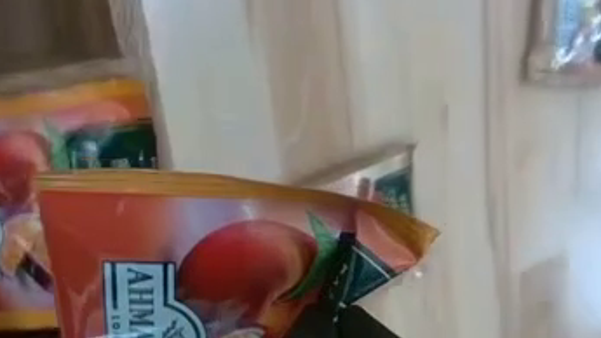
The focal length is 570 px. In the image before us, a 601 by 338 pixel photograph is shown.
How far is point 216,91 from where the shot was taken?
0.205m

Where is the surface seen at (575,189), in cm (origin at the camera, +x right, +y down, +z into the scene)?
(15.4, 1.2, 32.3)

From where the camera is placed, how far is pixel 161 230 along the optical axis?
9.0 cm

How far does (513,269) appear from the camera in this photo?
1.011 feet

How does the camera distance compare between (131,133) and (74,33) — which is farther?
(74,33)

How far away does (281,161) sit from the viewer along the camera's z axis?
8.79 inches

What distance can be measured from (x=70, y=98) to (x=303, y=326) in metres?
0.085

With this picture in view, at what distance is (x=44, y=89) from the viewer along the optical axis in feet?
0.443

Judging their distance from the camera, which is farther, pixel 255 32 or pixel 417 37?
pixel 417 37

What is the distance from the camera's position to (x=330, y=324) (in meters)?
0.094

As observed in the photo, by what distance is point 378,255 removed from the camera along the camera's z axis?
0.313 ft

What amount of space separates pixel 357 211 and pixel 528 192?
0.238m

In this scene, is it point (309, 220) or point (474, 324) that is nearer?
point (309, 220)

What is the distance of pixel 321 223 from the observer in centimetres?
9.3

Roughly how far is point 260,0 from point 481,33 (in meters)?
0.112

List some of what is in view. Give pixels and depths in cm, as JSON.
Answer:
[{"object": "orange tea sachet", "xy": [190, 328], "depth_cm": 9.6}]

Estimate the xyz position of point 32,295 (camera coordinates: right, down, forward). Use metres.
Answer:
(-0.071, 0.033, 0.143)

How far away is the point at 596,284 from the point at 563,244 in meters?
0.050
